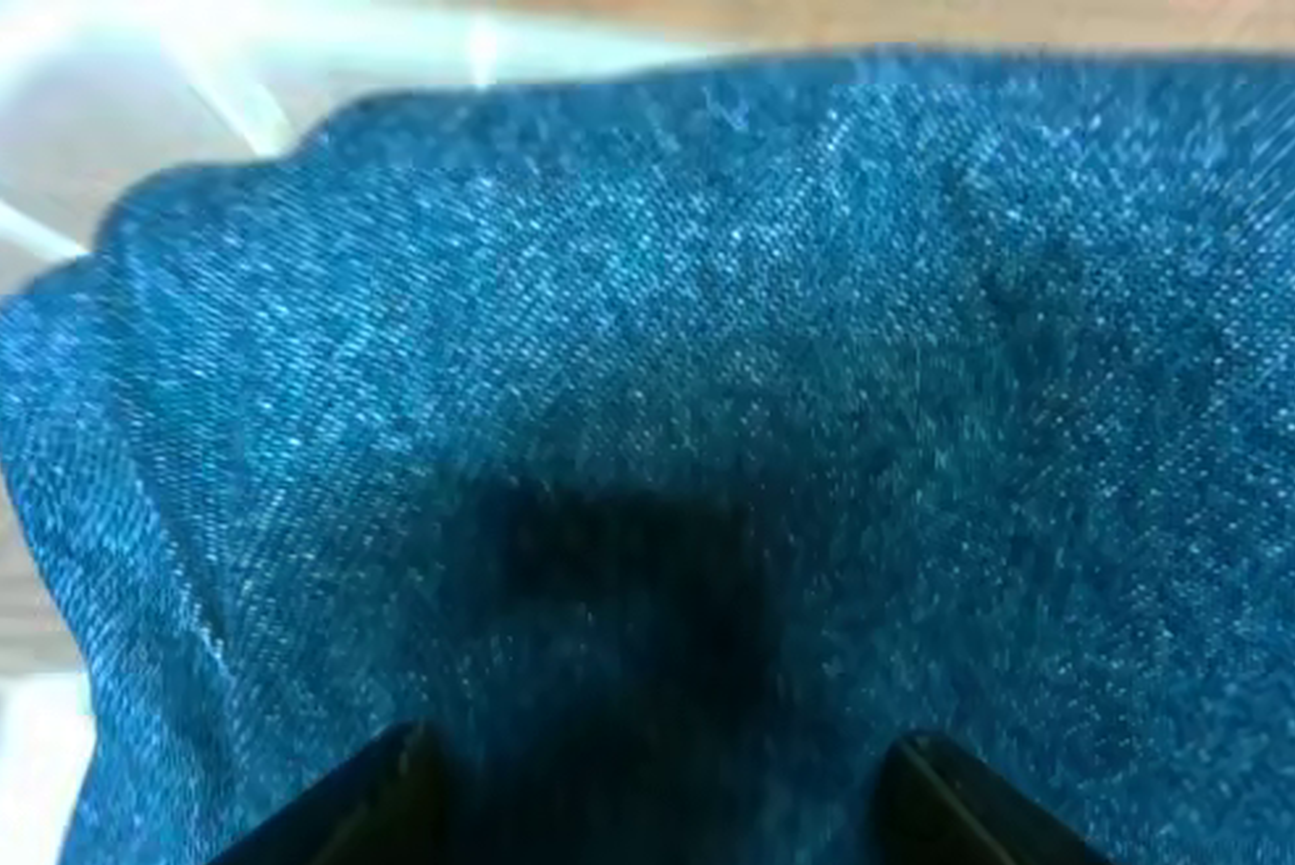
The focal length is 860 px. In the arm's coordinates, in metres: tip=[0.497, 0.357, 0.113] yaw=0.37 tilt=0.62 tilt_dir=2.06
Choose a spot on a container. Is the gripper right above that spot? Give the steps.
Container: at (61, 95)
Where the gripper would land: (698, 698)
Gap right in the image ≈ -0.206 m
Gap up in the image ≈ 0.185 m
Image right, in the arm's axes = (cos(yaw), sin(yaw)) = (cos(0.37), sin(0.37)) = (0.932, 0.362)
Image up, in the arm's axes = (-sin(yaw), cos(yaw)) = (-0.362, 0.932)
Move = gap right × image right + gap up × image up = -0.206 × (0.932, 0.362) + 0.185 × (-0.362, 0.932) = (-0.259, 0.098) m
Goal = tip + move = (0.497, 0.357) + (-0.259, 0.098) = (0.238, 0.455) m
Distance to move = √((-0.259)² + 0.098²) = 0.277 m
Lined up (within 0.02 m)? 0.277 ≥ 0.02, so no
